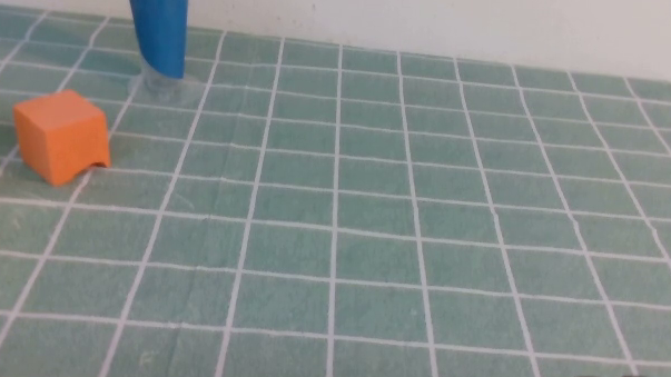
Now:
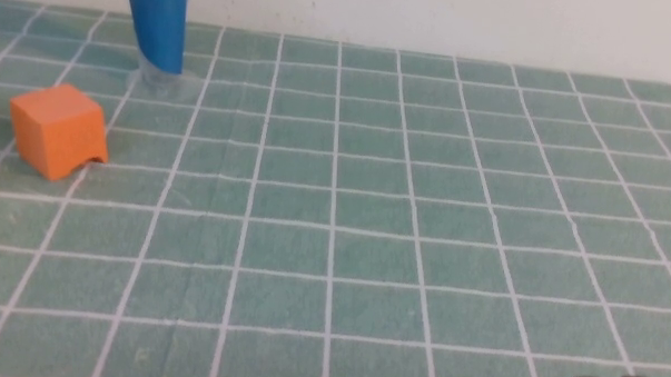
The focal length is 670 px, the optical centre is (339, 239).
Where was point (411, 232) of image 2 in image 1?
[412, 233]
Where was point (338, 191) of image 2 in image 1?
[340, 193]
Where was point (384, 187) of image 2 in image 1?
[386, 188]
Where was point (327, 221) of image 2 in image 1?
[329, 223]
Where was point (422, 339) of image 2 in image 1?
[425, 340]
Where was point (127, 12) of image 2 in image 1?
[128, 18]
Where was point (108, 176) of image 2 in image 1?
[111, 180]
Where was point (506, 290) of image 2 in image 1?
[509, 290]
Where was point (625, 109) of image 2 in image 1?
[626, 107]
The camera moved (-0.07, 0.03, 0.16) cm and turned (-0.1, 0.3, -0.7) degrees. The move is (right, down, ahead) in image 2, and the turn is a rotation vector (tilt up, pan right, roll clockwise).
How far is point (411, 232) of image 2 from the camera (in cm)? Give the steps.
In image 1: (412, 233)
Lens distortion: small
Corrected for the turn = (412, 233) rotated by (0.1, -0.3, 0.7) degrees = (409, 233)
Shift in x = 409 - 411 = -2 px, too small to triangulate
Depth ~ 39.5 cm
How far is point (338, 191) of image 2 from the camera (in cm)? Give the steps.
In image 1: (340, 193)
Lens distortion: small
Corrected for the turn = (340, 193) rotated by (0.1, -0.3, 0.7) degrees = (337, 192)
Shift in x = 337 - 338 = -1 px, too small to triangulate
Depth ~ 41.6 cm
